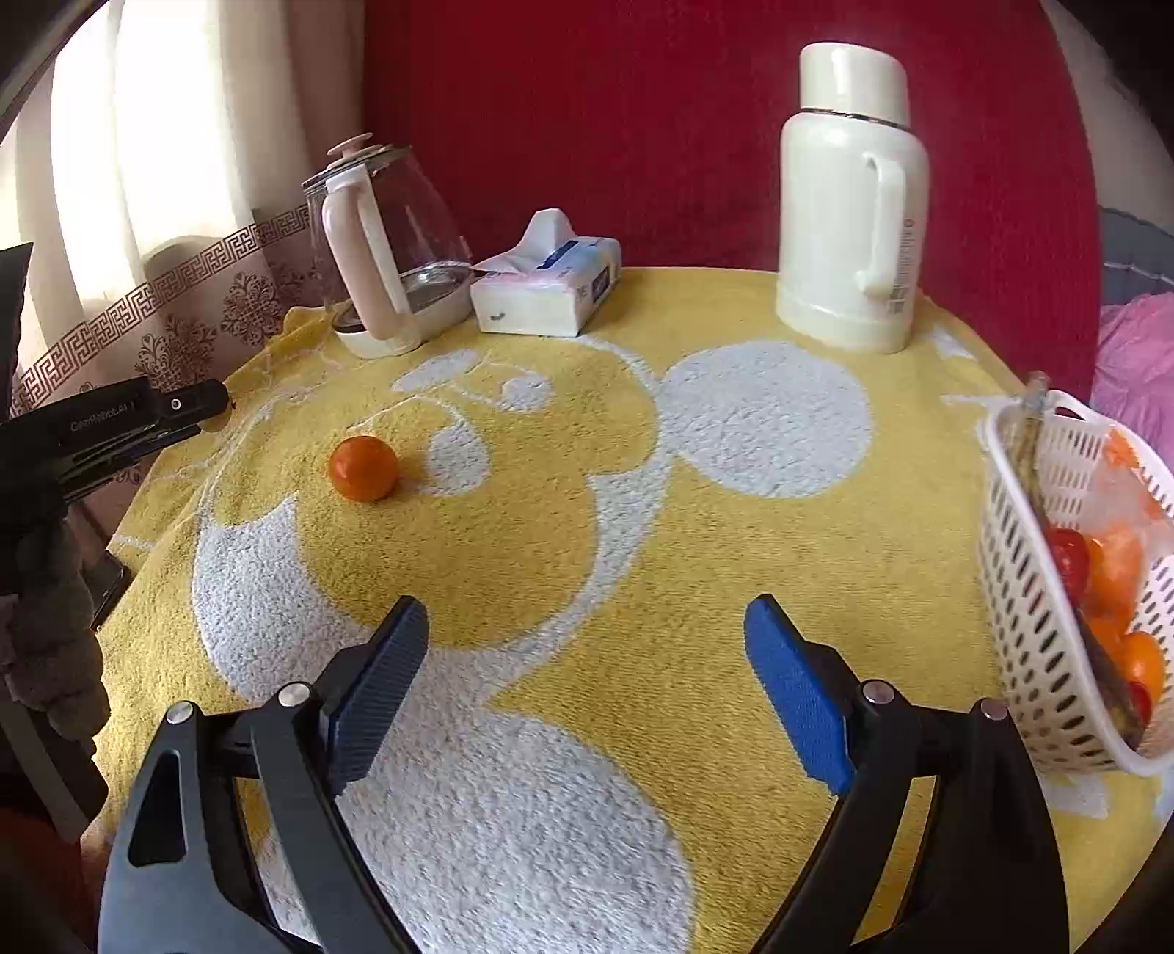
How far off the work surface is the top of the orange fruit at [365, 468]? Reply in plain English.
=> It reaches 28 millimetres.
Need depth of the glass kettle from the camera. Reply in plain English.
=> I'd estimate 312 millimetres.
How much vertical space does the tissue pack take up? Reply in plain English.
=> Its top is 67 millimetres up.
